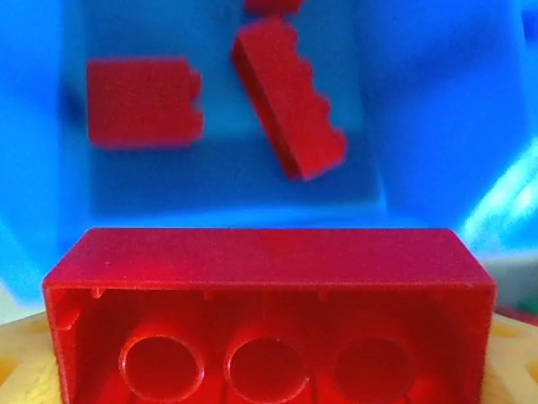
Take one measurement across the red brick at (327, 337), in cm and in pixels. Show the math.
Actual span ≈ 5.9 cm
Opposite edges: (53, 337), (489, 337)
Span in pixels = 489 - 53 = 436 px
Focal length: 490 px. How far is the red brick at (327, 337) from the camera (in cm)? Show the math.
Depth = focal length × actual span / span in pixels = 490 × 5.9 / 436 = 6.6 cm
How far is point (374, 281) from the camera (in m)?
0.064
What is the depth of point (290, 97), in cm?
19.3
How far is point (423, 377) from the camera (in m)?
0.069
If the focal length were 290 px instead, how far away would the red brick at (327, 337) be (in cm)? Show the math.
Depth = focal length × actual span / span in pixels = 290 × 5.9 / 436 = 3.9 cm
